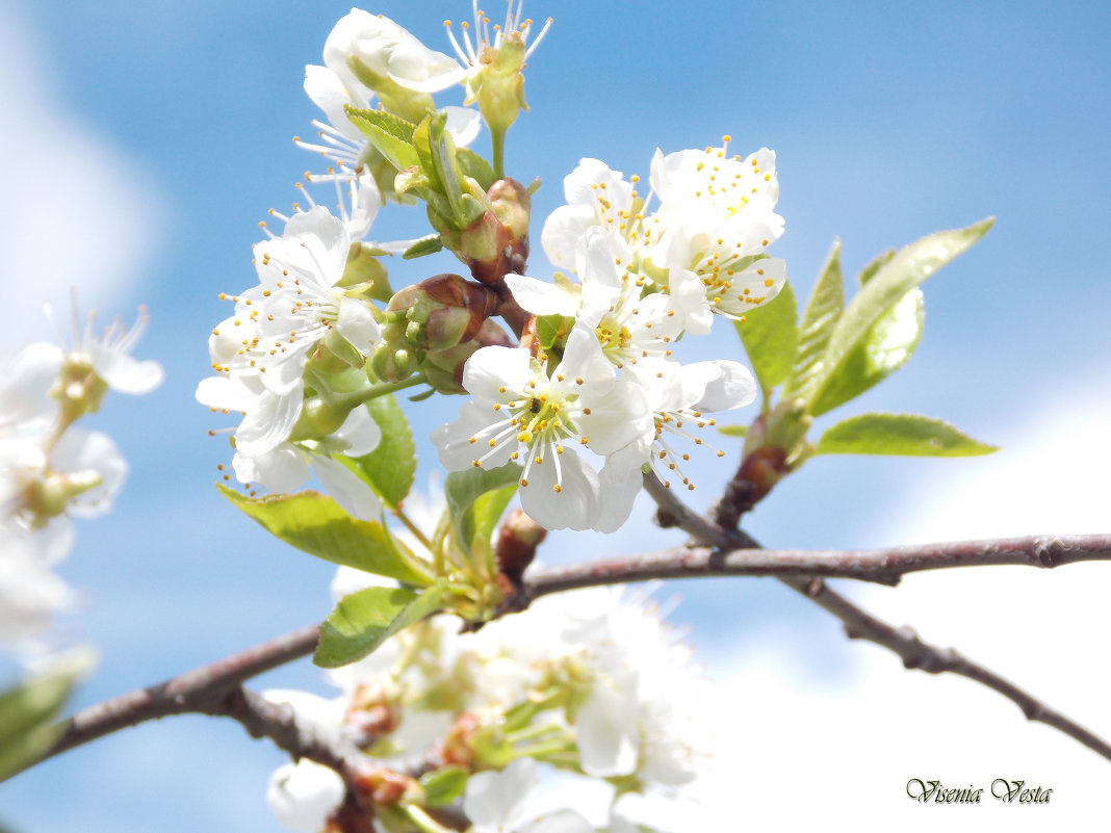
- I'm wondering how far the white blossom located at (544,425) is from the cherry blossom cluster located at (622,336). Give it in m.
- 0.014 m
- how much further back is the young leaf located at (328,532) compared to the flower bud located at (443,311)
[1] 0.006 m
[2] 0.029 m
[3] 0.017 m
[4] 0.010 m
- 2
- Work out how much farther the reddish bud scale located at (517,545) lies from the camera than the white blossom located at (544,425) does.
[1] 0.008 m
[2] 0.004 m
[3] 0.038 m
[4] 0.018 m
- 3
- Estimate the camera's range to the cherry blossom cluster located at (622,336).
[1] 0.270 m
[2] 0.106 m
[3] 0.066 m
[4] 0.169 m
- 4
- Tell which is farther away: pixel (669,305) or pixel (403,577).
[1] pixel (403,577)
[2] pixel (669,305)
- 1
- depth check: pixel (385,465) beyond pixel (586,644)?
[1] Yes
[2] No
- 2
